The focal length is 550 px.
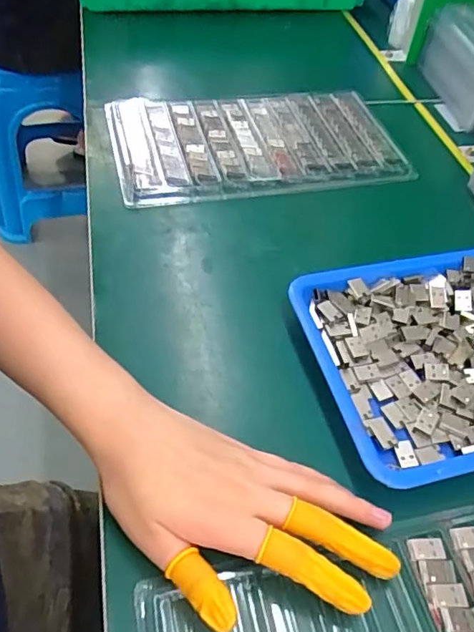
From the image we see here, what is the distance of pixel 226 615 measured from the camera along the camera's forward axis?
0.873 feet

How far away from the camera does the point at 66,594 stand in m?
0.452

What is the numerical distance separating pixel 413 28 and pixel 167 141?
1.318 ft

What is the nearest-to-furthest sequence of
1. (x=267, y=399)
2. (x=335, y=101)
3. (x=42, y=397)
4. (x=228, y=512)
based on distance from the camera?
(x=228, y=512) → (x=42, y=397) → (x=267, y=399) → (x=335, y=101)

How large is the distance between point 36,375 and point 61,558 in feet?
0.688

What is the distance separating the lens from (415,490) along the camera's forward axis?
327mm

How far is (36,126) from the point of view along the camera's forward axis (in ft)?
5.582

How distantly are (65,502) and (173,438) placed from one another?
0.806 feet

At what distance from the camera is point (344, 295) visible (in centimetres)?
42.4

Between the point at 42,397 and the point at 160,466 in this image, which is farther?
the point at 42,397

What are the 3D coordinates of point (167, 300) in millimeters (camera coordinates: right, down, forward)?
(-54, -12, 436)

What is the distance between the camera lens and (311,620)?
29.7cm

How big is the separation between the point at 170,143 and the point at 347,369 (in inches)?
12.13

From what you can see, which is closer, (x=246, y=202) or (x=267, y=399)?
(x=267, y=399)

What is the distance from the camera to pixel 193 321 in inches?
16.84

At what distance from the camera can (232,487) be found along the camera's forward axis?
0.989 ft

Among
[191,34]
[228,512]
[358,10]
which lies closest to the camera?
[228,512]

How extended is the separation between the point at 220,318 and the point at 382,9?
67.8 centimetres

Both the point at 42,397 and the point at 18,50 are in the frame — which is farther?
the point at 18,50

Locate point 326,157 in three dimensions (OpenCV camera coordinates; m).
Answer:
(0.092, -0.165, 0.567)

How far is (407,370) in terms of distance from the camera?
15.60 inches

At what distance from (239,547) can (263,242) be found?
0.280 meters

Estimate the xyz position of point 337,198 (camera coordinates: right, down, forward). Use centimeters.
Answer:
(9.8, -11.5, 53.6)
